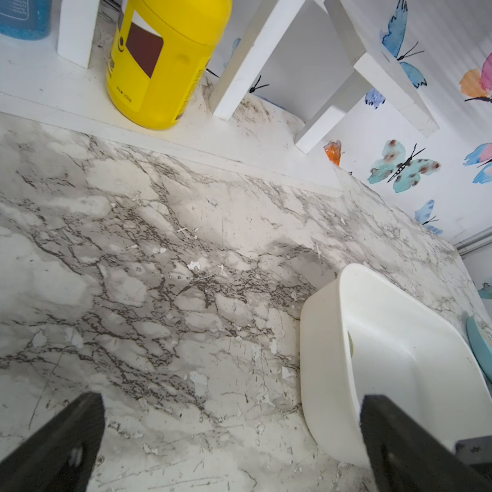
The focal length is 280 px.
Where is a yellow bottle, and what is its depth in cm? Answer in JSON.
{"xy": [169, 33], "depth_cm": 19.3}
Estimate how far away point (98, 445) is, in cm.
9.9
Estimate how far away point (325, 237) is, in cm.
38.3
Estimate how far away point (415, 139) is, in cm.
52.0
